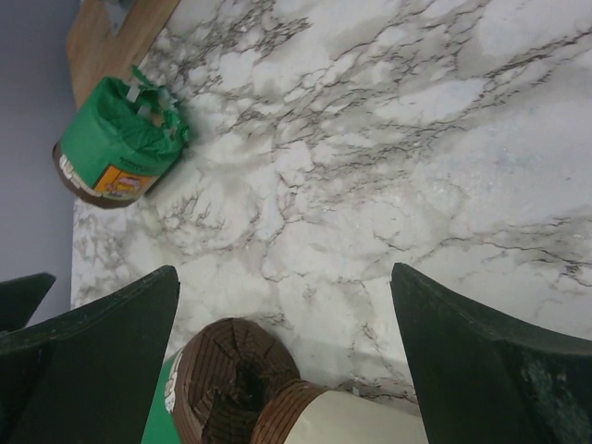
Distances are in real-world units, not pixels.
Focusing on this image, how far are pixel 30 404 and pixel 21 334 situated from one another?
2.2 centimetres

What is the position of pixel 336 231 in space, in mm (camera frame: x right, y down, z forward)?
(31, 6, 297)

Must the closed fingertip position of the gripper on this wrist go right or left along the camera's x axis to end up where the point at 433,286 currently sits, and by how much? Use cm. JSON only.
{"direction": "right", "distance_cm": 4.8}

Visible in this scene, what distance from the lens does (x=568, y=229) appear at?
198 mm

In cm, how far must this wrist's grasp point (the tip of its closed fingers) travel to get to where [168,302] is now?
4.6

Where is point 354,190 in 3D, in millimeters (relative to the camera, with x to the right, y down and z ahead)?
(44, -27, 286)

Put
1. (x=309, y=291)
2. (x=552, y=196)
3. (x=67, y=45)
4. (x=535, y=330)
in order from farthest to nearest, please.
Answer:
(x=67, y=45) > (x=309, y=291) > (x=552, y=196) > (x=535, y=330)

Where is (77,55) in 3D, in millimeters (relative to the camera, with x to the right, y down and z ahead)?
(-392, -298, 635)

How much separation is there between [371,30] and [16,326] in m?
0.407

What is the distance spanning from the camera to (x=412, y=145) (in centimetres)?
25.6

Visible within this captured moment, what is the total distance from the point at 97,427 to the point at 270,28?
35.4 centimetres

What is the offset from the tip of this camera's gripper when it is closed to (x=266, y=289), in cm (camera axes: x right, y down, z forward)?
(-2.4, 4.3, 19.8)

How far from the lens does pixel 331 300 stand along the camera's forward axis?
0.299 meters

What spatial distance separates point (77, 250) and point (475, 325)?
2.396 feet

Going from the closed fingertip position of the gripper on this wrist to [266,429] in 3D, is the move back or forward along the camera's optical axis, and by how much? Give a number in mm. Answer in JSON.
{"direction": "forward", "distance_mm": 76}

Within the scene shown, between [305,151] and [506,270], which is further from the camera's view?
[305,151]

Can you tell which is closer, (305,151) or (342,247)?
(342,247)

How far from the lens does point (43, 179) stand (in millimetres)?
677

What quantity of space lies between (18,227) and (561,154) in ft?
2.611

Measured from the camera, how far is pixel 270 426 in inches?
8.90

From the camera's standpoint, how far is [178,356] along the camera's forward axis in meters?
0.288

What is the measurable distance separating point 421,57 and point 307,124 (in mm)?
106

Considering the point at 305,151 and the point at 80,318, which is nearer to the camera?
the point at 80,318

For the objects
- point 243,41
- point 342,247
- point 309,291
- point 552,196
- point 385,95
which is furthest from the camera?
point 243,41

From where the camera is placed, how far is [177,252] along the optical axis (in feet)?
1.463

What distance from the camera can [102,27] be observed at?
568mm

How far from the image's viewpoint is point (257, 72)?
1.173 ft
